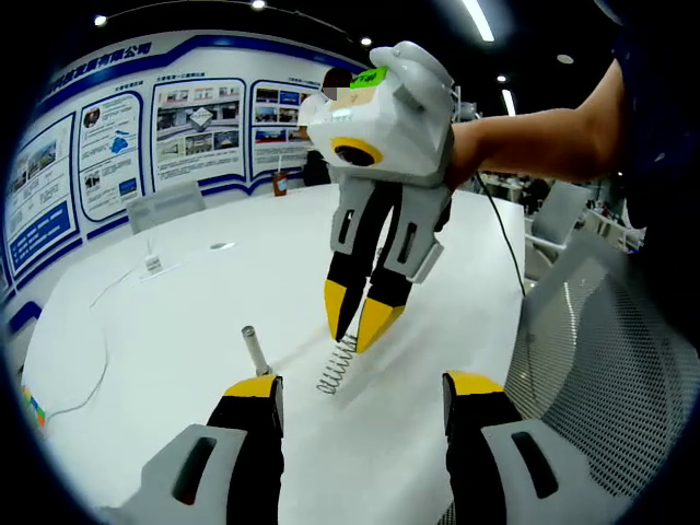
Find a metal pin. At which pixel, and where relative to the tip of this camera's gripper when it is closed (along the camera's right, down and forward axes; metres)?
(255,350), offset (-0.091, 0.012, 0.062)

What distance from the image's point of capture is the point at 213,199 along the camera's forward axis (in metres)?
1.859

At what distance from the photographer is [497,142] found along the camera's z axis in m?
0.146

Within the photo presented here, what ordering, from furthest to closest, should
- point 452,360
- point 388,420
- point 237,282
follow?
1. point 237,282
2. point 452,360
3. point 388,420

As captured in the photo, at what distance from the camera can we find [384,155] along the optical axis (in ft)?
0.351

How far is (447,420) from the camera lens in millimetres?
80

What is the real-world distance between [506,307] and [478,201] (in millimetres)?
1065

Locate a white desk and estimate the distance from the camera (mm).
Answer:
(197, 294), 306 mm

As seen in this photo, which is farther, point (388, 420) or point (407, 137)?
point (388, 420)

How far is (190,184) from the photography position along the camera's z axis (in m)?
0.901

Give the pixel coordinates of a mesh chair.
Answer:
(613, 361)

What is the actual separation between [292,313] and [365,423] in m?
0.170

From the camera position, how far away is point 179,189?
2.767ft

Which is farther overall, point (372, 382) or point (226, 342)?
point (226, 342)

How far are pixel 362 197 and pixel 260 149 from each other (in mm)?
2439

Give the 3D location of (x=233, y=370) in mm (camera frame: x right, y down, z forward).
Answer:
(-126, 103, 196)

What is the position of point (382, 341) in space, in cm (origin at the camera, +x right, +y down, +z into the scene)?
(2.8, 8.0, 24.6)

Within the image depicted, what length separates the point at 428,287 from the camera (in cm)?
34.9

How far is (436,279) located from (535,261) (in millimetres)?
1182

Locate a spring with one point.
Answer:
(336, 366)

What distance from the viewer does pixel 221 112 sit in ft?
4.934
